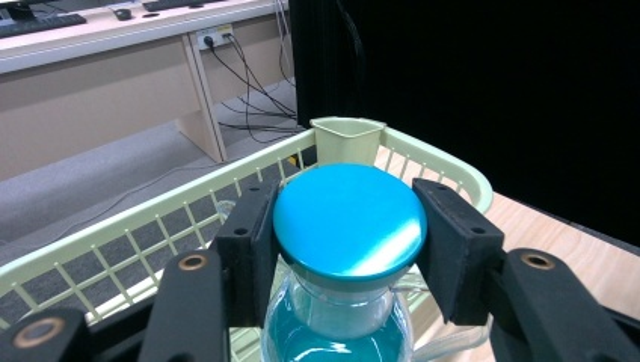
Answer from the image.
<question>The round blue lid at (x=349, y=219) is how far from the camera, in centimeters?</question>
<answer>8.2</answer>
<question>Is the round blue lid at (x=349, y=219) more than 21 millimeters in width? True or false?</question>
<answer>true</answer>
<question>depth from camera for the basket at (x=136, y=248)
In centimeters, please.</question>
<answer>32.7</answer>
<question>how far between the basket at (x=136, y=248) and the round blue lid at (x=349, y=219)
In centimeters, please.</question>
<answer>31.7</answer>
